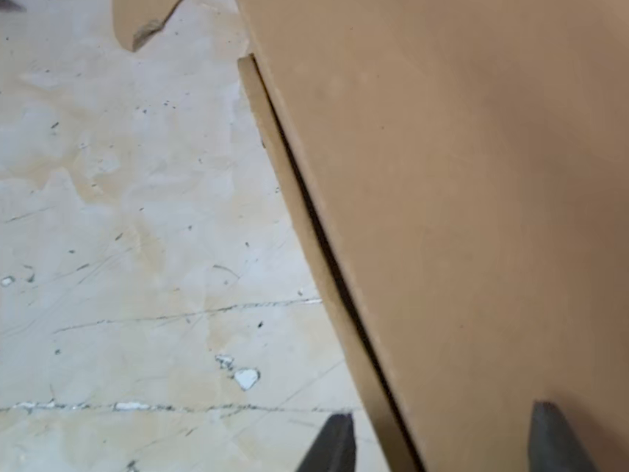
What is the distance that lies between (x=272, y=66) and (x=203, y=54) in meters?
0.127

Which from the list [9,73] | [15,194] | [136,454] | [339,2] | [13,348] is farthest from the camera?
[9,73]

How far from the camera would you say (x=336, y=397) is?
6.40 inches

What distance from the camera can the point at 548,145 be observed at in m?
0.113

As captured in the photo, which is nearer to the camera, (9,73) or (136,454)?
(136,454)

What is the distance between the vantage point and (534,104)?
11.6 cm

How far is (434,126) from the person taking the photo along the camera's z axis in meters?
0.116

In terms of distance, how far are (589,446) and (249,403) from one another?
10.2cm

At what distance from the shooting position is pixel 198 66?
23.3 cm

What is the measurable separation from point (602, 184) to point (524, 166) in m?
0.020

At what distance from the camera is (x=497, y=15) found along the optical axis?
0.403 ft

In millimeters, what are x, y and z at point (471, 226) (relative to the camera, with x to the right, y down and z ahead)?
(36, -2, 109)

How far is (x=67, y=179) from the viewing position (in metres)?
0.214

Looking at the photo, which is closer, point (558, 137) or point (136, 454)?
point (558, 137)

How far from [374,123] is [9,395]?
5.39 inches

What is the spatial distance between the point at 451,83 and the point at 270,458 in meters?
0.112

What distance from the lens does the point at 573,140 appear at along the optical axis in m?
0.113

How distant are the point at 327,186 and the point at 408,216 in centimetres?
1.9

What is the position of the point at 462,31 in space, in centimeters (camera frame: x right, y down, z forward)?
(3.9, -5.1, 12.2)

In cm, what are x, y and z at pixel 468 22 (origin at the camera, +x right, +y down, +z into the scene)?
(4.1, -5.4, 12.3)

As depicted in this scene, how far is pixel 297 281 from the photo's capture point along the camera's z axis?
0.181 metres

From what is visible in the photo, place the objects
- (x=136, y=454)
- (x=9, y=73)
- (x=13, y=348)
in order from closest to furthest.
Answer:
(x=136, y=454) < (x=13, y=348) < (x=9, y=73)

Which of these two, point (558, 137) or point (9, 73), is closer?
point (558, 137)
